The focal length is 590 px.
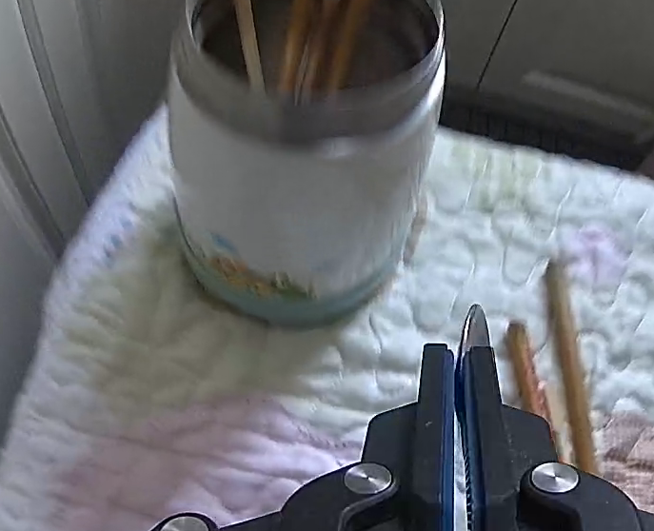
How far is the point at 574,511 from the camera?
2.70 inches

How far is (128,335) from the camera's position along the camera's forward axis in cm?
24.4

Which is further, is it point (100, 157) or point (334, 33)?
point (100, 157)

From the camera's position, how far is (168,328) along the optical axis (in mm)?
248

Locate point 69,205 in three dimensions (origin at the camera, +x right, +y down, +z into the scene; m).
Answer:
(-0.275, -0.058, 0.578)

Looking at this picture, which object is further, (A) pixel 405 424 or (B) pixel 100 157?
(B) pixel 100 157

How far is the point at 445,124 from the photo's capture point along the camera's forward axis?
3.202ft

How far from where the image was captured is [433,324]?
25.9cm

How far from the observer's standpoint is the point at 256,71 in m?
0.203

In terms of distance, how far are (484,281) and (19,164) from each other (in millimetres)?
400

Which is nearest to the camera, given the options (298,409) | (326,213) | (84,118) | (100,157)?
(326,213)

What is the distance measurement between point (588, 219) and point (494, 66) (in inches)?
27.36

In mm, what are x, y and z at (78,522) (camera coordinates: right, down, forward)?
(-103, 101, 203)

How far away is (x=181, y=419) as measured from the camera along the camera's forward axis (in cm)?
23.1

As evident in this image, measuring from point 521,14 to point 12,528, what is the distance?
34.41 inches

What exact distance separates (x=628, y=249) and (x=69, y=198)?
0.523 metres

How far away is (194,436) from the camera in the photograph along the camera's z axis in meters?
0.228

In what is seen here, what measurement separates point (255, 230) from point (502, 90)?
86.0cm

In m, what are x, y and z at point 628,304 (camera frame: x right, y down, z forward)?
(0.152, 0.022, 0.271)

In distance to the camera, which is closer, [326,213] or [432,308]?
[326,213]

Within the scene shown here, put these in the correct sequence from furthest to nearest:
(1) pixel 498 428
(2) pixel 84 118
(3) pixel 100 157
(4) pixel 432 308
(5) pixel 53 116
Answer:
1. (3) pixel 100 157
2. (2) pixel 84 118
3. (5) pixel 53 116
4. (4) pixel 432 308
5. (1) pixel 498 428

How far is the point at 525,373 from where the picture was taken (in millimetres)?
246

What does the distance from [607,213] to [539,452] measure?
0.246 metres
